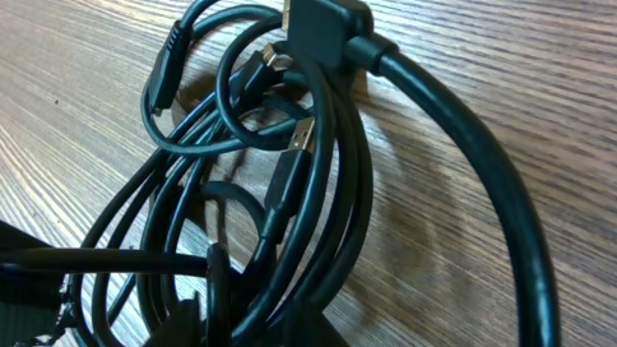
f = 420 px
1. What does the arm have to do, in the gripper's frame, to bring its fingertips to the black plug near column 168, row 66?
left 3.7 cm, up 3.4 cm, forward 12.0 cm
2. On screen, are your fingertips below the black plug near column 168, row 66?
yes
